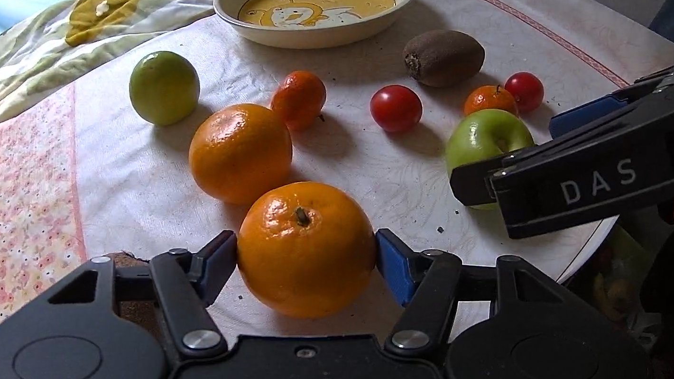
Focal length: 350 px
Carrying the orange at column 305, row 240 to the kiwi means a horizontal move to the right in the frame.
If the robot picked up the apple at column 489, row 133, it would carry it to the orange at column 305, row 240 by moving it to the left in the frame.
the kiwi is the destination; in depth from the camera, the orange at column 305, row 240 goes farther
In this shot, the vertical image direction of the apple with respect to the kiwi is down.
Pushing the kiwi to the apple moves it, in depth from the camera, closer
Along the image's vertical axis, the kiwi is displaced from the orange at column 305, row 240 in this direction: up.
